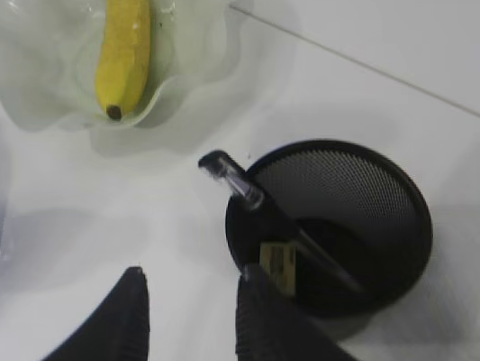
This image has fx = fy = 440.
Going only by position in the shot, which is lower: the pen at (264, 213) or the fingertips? the fingertips
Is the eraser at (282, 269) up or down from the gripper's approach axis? down
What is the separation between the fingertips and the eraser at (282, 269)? around 14.8 cm
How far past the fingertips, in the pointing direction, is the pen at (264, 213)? around 8.3 cm
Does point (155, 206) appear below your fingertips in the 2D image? no
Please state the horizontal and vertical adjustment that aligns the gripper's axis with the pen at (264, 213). right: 3.7 cm, down: 2.4 cm
